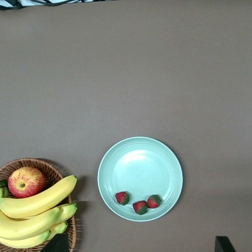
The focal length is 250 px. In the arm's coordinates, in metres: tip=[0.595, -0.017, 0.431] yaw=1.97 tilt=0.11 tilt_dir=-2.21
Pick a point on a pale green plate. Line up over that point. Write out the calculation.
Pale green plate: pixel (141, 170)
Spot straight below the gripper: (164, 182)
Offset right in the picture ≈ -0.054 m
Offset up in the picture ≈ 0.031 m
Picture right, in the arm's axes = (cos(yaw), sin(yaw)) = (cos(1.97), sin(1.97)) = (-0.389, 0.921)
Picture up, in the arm's axes = (-sin(yaw), cos(yaw)) = (-0.921, -0.389)
Move = offset right · picture right + offset up · picture up = -0.054 · (-0.389, 0.921) + 0.031 · (-0.921, -0.389) = (-0.008, -0.062) m
New position = tip + move = (0.595, -0.017) + (-0.008, -0.062) = (0.587, -0.079) m
Length of the move = √((-0.008)² + (-0.062)²) = 0.063 m
Lined up before the move (within 0.02 m)? 0.063 ≥ 0.02, so no
